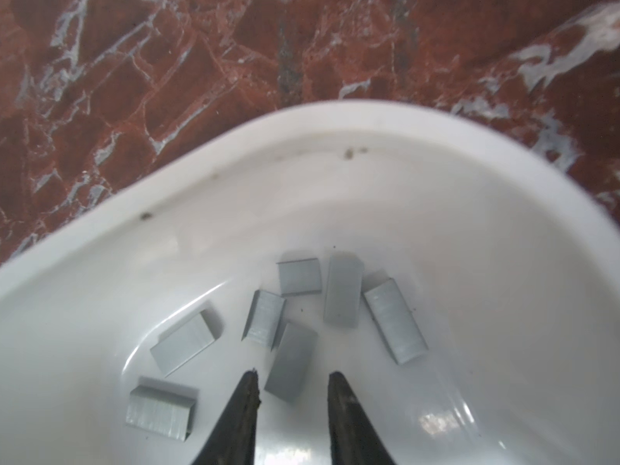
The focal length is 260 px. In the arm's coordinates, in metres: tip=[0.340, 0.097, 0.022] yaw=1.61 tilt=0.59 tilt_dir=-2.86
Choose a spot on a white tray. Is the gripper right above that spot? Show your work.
White tray: pixel (290, 120)
Going straight down, the gripper lands at: (290, 373)
Gap right in the picture ≈ 0.009 m
Gap up in the picture ≈ 0.065 m
Picture right, in the arm's axes = (cos(yaw), sin(yaw)) = (cos(1.61), sin(1.61)) = (-0.039, 0.999)
Picture up, in the arm's axes = (-sin(yaw), cos(yaw)) = (-0.999, -0.039)
Move = gap right × picture right + gap up × picture up = 0.009 × (-0.039, 0.999) + 0.065 × (-0.999, -0.039) = (-0.065, 0.006) m
Target = tip + move = (0.340, 0.097) + (-0.065, 0.006) = (0.275, 0.103) m
Length of the move = √((-0.065)² + 0.006²) = 0.065 m
Lined up (within 0.02 m)? 0.065 ≥ 0.02, so no
